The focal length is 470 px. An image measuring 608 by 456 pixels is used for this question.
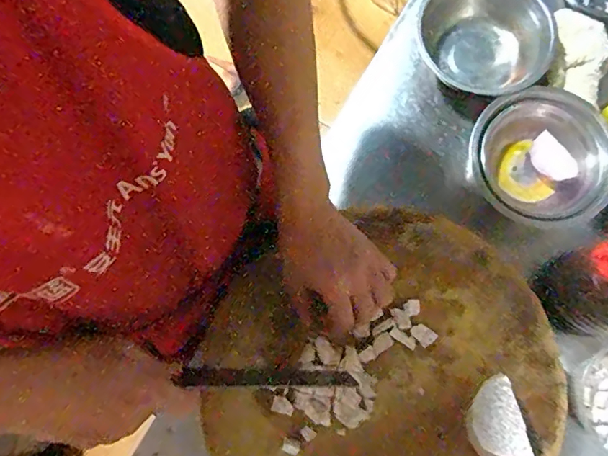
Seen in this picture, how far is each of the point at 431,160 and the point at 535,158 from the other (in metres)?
0.142

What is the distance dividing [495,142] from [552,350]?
1.011ft

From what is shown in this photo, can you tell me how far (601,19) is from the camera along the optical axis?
2.102 ft

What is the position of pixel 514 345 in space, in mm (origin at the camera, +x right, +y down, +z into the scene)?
(236, 131, 512)

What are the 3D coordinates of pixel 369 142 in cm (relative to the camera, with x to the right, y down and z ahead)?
(9.4, -12.3, 67.2)

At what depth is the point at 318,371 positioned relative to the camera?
50.5 centimetres

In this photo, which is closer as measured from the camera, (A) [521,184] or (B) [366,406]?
(B) [366,406]

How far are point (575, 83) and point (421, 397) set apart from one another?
490mm

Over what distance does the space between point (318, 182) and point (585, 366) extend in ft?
1.371

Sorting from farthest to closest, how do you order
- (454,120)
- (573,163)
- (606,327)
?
(454,120)
(573,163)
(606,327)

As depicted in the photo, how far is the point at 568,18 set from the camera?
0.649m

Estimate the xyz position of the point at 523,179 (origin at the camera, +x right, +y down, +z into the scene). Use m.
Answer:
(0.308, -0.069, 0.641)

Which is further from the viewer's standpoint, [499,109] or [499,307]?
[499,109]

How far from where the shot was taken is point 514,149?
0.648m

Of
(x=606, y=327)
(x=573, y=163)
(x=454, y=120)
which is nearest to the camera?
(x=606, y=327)

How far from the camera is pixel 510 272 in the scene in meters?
0.526

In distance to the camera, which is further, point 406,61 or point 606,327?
point 406,61

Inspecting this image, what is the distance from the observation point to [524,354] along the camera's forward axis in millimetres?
508

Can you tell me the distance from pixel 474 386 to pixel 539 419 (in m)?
0.075

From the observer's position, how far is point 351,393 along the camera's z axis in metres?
0.505

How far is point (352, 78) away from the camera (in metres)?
1.705

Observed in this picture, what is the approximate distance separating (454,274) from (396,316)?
87 mm

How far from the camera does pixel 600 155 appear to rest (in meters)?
0.573
